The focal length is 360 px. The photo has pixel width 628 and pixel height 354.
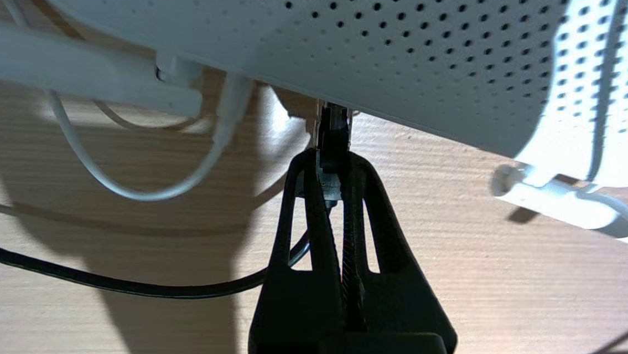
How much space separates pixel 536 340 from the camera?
0.269 m

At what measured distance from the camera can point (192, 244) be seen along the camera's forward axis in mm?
177

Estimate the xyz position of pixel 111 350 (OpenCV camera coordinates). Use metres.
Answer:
(-0.129, 0.111, 0.222)

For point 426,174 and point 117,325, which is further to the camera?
point 117,325

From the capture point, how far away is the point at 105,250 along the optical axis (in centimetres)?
17.4

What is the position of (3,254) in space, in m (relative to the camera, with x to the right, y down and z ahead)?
(-0.143, 0.036, 0.159)

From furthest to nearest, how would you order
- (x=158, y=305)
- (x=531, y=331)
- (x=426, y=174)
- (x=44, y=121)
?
(x=531, y=331), (x=158, y=305), (x=426, y=174), (x=44, y=121)

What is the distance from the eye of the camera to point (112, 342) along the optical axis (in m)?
0.218

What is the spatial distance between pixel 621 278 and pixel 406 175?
0.592ft

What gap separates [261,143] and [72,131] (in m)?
0.075

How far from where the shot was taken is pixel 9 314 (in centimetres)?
19.3

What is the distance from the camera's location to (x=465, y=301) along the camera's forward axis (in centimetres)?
23.4

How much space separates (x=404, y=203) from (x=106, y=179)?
135 mm

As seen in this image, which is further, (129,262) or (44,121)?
(129,262)

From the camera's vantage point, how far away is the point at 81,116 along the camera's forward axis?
13.7 cm

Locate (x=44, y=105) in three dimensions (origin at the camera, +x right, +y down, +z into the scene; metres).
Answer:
(-0.102, -0.027, 0.131)

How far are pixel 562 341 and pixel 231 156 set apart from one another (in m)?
0.282

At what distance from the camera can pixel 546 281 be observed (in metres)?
0.229

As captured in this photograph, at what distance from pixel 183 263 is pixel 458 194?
14.3 cm

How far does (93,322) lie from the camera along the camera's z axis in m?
0.205

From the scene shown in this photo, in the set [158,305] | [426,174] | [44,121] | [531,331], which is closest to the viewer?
[44,121]

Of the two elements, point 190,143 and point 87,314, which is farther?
point 87,314

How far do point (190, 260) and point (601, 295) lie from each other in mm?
263
